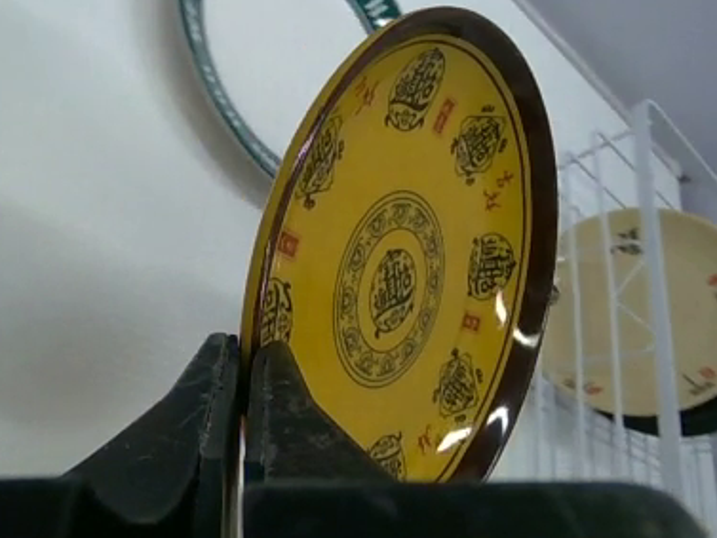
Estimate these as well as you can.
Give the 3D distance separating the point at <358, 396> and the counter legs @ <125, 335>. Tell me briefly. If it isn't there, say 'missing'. missing
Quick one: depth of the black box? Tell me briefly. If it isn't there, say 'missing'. missing
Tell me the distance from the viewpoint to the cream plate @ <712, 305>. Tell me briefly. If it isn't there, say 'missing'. About 50.2 centimeters from the camera.
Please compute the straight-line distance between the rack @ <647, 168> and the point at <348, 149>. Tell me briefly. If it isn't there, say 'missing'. About 36.4 centimeters apart.
